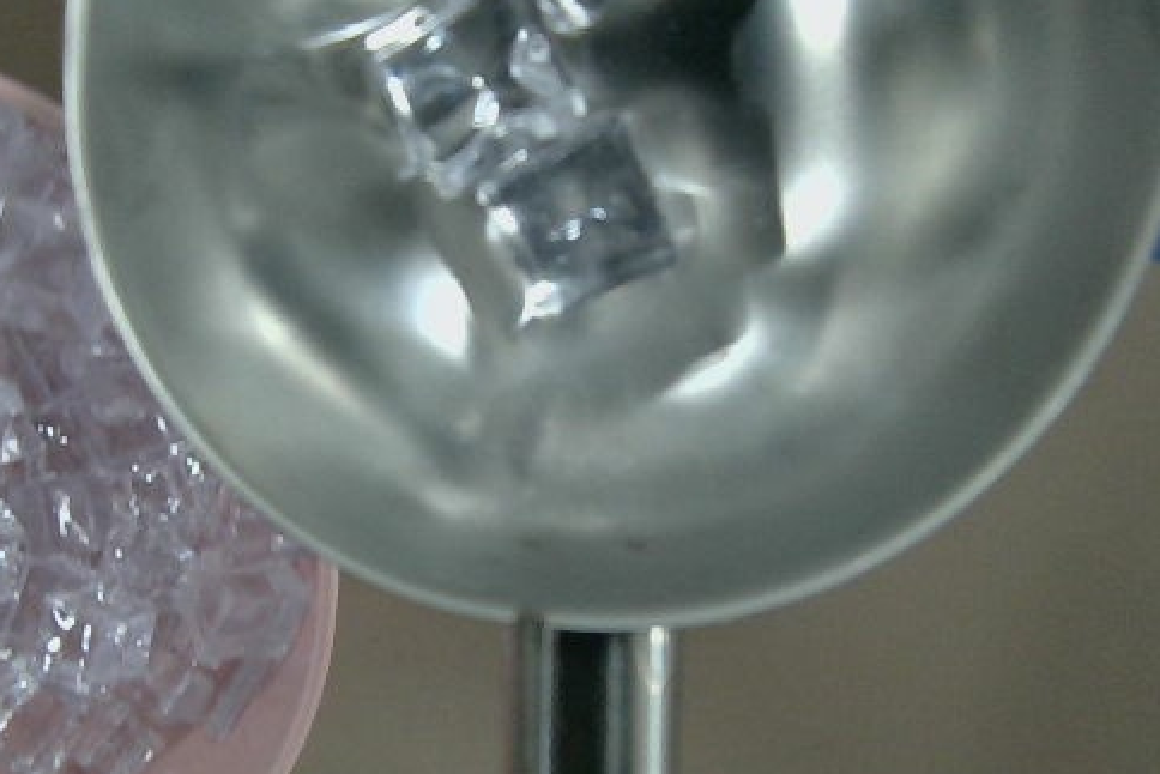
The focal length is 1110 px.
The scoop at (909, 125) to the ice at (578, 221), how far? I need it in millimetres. 42
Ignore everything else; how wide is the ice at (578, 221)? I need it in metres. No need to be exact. 0.02
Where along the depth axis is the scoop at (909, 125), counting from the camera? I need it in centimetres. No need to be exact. 14
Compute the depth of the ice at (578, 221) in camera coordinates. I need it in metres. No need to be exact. 0.14
